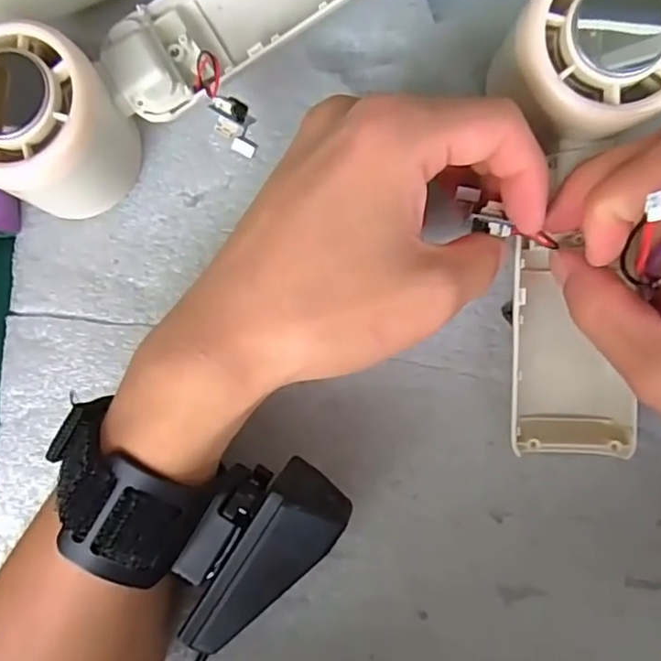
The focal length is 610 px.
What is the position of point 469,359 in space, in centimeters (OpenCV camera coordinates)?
(5.4, 1.2, 24.3)

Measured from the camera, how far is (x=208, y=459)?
0.599ft

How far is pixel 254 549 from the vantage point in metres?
0.195

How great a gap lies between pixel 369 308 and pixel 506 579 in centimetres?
12.8

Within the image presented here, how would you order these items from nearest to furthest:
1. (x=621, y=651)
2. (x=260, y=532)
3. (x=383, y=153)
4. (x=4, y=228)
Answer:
(x=383, y=153) → (x=260, y=532) → (x=621, y=651) → (x=4, y=228)

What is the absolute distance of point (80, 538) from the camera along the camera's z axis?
169 mm

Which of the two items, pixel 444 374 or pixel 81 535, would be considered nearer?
pixel 81 535

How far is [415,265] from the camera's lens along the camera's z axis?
6.85 inches

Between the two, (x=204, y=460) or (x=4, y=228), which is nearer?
(x=204, y=460)

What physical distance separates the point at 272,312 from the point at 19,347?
138 millimetres

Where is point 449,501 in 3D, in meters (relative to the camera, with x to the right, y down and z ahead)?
(0.045, 0.065, 0.235)

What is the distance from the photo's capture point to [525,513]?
23.4 cm

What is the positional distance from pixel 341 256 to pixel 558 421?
0.386 ft

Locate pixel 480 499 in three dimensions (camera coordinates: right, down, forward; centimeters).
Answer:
(5.6, 6.4, 23.5)

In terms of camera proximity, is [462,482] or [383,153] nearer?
[383,153]

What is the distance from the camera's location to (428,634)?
9.01 inches

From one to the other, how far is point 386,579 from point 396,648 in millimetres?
26

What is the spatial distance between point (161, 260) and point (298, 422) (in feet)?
0.287

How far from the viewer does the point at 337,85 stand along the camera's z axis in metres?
0.257

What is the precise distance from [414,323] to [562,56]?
0.325 feet

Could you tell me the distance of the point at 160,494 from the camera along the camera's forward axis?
176 mm

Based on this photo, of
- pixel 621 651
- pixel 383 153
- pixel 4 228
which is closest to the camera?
pixel 383 153

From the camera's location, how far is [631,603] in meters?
0.228
